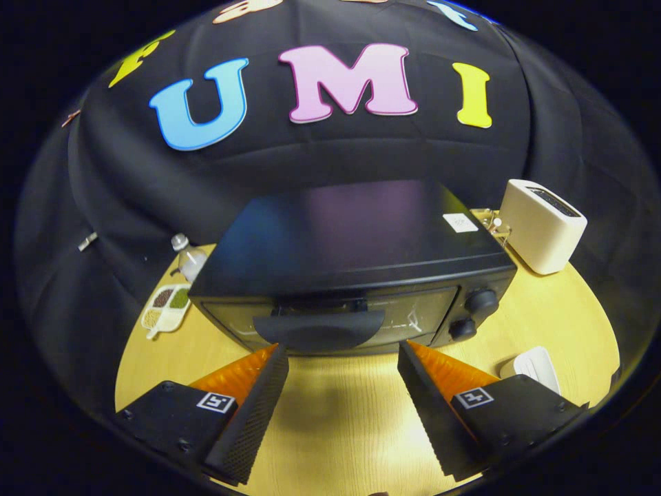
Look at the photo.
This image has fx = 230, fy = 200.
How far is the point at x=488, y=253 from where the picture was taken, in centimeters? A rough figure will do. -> 17 cm.
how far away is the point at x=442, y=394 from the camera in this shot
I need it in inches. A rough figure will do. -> The camera is 3 in from the point at x=442, y=394.
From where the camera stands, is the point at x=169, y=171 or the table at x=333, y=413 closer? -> The table at x=333, y=413 is in front.
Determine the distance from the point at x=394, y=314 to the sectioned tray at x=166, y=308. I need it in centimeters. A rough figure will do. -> Approximately 50 cm.
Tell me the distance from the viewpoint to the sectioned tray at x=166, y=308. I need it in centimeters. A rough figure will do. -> Depth: 40 cm.
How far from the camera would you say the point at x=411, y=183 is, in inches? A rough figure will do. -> Somewhere near 13 in.
